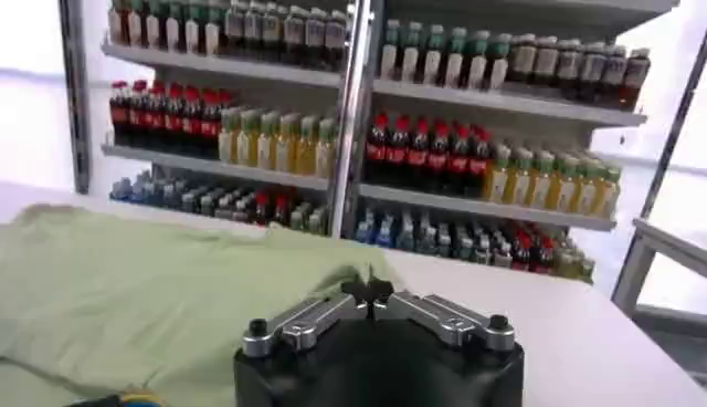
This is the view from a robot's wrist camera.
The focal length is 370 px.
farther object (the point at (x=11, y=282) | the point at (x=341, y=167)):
the point at (x=341, y=167)
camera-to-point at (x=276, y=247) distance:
54.6 cm
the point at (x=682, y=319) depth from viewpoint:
199.2 cm
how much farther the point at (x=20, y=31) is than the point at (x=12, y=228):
144.5 cm
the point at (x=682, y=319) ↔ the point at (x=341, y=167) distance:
212.9 cm
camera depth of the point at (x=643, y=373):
38.2 cm
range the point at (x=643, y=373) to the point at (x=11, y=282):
67.3 cm
